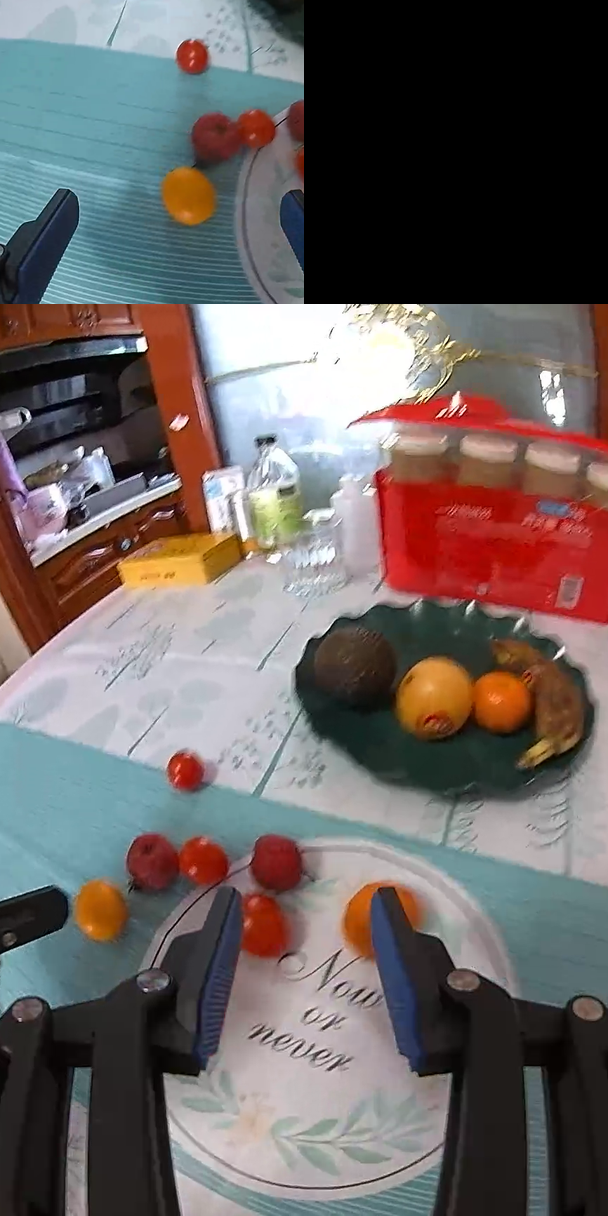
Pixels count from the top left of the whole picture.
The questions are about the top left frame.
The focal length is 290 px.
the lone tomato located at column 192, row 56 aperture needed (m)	0.03
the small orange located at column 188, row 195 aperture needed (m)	0.03
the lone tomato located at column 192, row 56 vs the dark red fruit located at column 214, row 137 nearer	dark red fruit
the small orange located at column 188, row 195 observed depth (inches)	6
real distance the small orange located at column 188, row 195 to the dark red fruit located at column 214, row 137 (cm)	4
